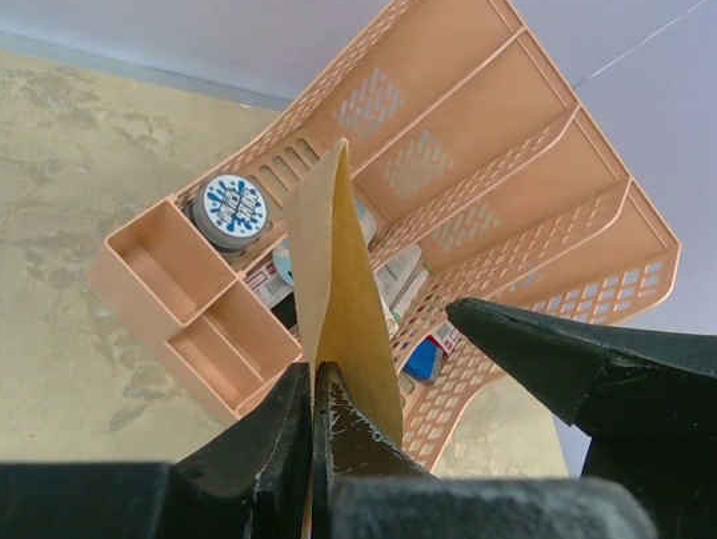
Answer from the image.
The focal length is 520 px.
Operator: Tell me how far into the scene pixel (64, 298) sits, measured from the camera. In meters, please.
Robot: 0.410 meters
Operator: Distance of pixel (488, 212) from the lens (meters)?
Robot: 0.562 meters
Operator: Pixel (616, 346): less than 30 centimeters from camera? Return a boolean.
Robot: true
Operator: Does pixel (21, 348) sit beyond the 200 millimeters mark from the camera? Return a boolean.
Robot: true
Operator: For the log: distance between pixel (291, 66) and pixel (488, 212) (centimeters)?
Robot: 28.2 centimeters
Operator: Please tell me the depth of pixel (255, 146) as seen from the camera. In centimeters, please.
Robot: 48.5 centimeters
